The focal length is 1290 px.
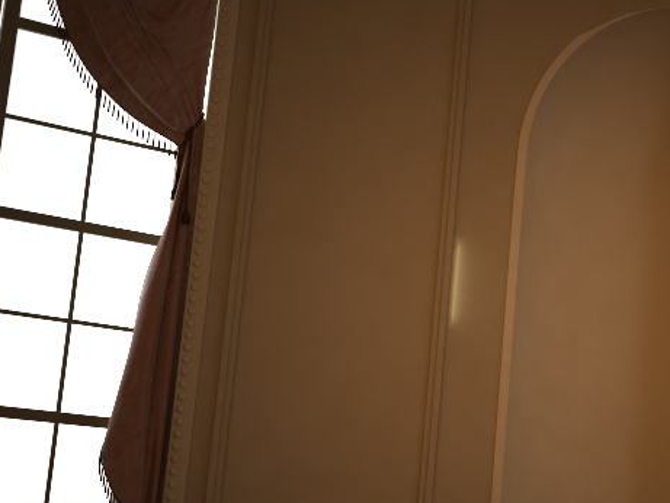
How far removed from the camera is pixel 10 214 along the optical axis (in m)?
4.26

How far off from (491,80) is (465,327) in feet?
2.73

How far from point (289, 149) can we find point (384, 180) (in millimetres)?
324

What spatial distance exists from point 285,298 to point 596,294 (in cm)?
107

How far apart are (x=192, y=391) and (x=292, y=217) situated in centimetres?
64

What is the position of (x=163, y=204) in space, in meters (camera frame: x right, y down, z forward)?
(-0.57, -0.16, 4.48)

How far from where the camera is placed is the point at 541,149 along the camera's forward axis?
4310 mm

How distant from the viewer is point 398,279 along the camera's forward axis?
4.17 meters

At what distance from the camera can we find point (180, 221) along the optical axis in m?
4.23

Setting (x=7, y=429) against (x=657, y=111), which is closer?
(x=7, y=429)

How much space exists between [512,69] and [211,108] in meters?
0.99

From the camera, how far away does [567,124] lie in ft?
14.4

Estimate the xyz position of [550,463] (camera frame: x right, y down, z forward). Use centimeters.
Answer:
(71, 70, 421)

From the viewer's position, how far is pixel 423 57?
4.33 metres

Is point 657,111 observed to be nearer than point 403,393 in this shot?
No

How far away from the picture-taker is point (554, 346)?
4.28 metres

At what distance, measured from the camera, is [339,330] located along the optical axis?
13.6 feet

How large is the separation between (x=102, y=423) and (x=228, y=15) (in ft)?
4.57

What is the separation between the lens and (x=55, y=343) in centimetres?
426

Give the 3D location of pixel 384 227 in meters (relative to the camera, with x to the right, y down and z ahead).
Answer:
(0.16, -0.08, 4.22)
